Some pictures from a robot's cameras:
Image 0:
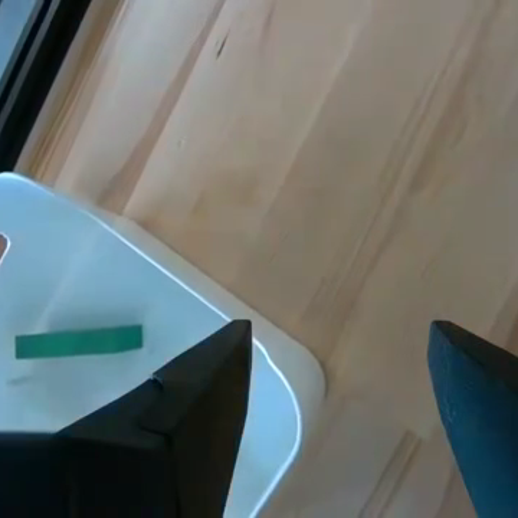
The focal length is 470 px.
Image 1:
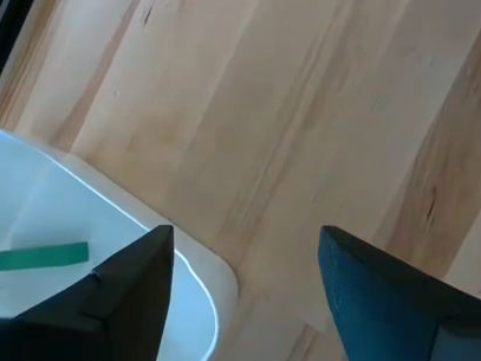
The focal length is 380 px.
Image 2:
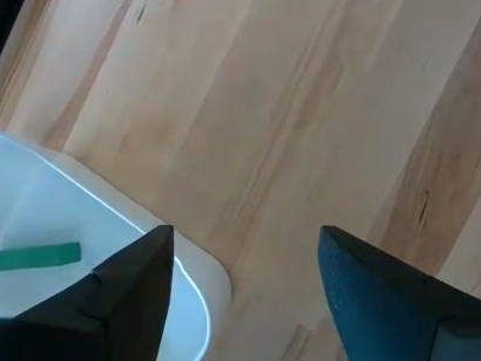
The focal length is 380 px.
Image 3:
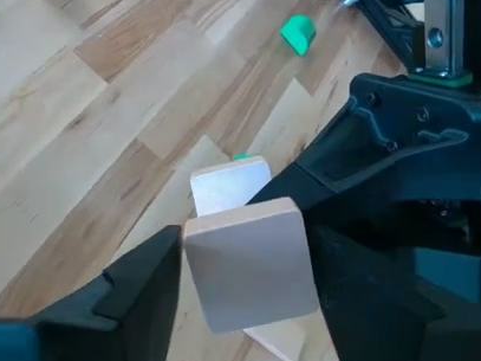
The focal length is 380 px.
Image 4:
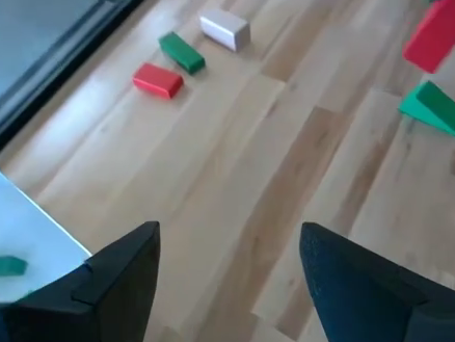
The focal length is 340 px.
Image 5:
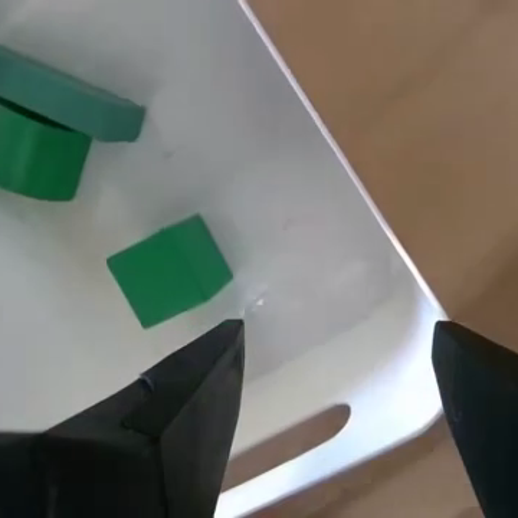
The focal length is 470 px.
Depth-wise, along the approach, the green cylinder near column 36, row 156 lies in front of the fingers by 8.6 centimeters.
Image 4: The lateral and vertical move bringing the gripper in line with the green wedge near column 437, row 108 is 22.2 centimeters right and 0.9 centimeters up.
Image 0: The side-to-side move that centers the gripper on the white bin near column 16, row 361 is 18.7 centimeters left.
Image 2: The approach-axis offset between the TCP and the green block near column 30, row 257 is 13.7 centimeters.
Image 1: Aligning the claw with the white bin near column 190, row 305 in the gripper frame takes 2.9 centimeters left and 11.4 centimeters down.
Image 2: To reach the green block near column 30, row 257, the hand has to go left.
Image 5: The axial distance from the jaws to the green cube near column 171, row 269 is 7.5 centimeters.
